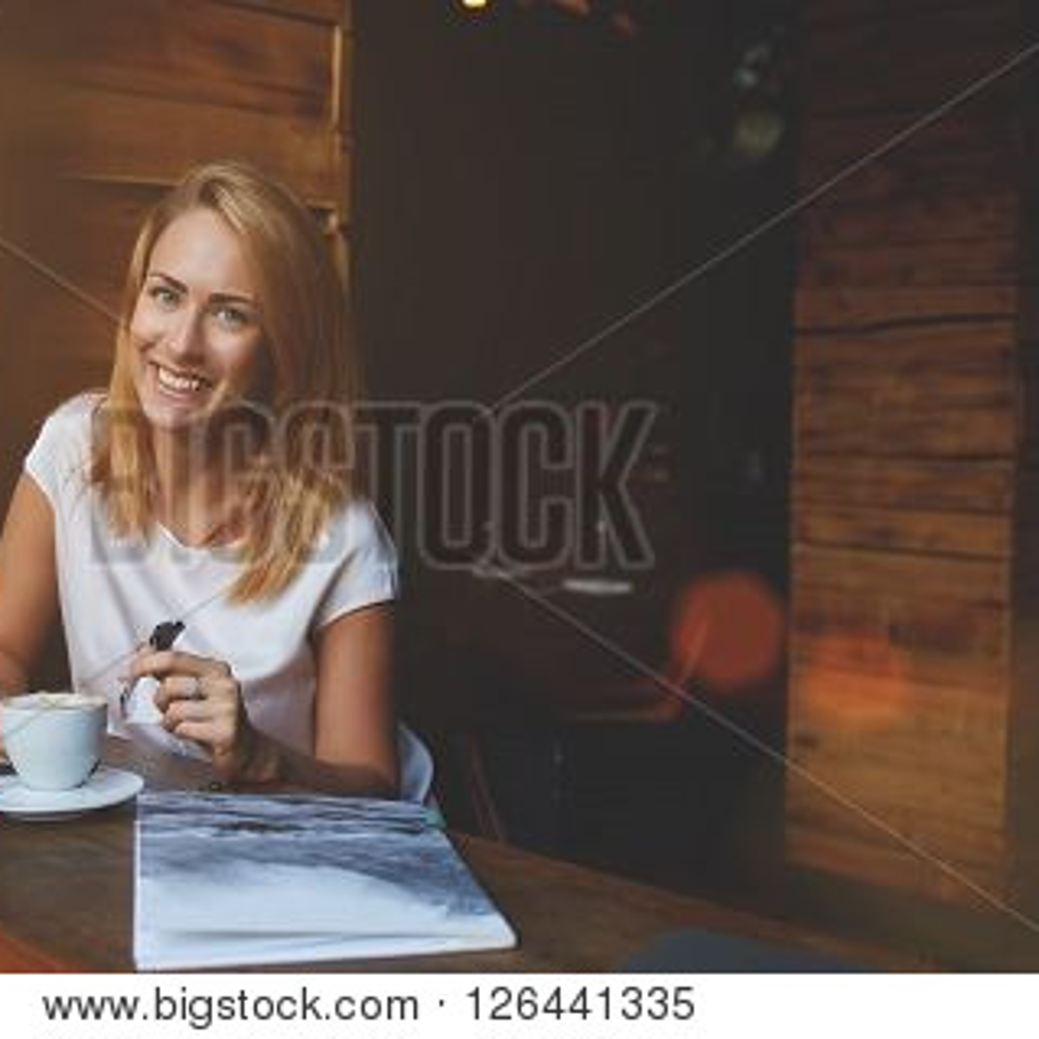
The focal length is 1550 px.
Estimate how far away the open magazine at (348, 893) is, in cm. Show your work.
Edges: (133, 919), (509, 921)
True span ≈ 21.5 cm
Span in the image = √((509 - 133)² + (921 - 919)²) = 376 px
Distance = focal length × true span / span in the image = 1550 × 21.5 / 376 = 88.6 cm
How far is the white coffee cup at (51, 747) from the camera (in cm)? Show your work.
Edges: (0, 725), (106, 725)
True span ≈ 7.6 cm
Span in the image = 106 - 0 = 106 px
Distance = focal length × true span / span in the image = 1550 × 7.6 / 106 = 111.1 cm
